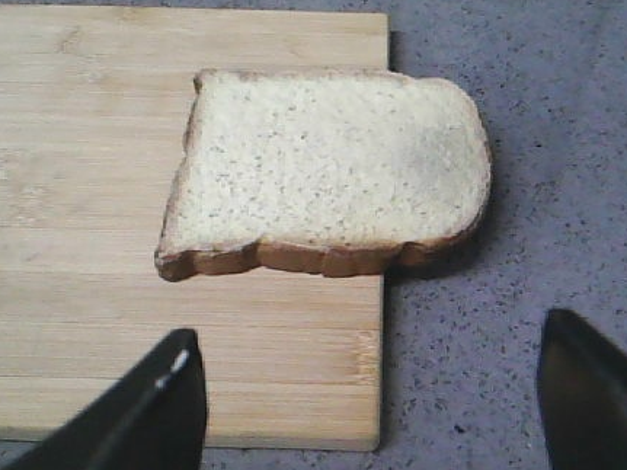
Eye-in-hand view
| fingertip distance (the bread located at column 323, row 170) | 19.9 cm. |
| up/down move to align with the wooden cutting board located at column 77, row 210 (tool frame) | Down: 5.6 cm. |
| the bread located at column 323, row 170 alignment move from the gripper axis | Left: 2.2 cm, down: 3.6 cm. |
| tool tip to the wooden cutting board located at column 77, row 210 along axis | 19.6 cm. |
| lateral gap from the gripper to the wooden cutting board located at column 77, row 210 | Left: 13.2 cm. |
